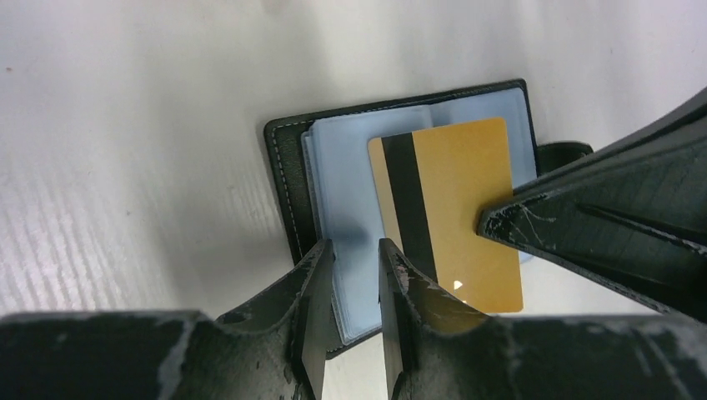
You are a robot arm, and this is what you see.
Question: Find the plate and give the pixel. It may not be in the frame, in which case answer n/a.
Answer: n/a

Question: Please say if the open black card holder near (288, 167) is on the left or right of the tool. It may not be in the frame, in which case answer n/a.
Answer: left

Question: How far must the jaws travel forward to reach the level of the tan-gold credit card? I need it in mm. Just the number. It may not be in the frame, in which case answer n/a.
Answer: 12

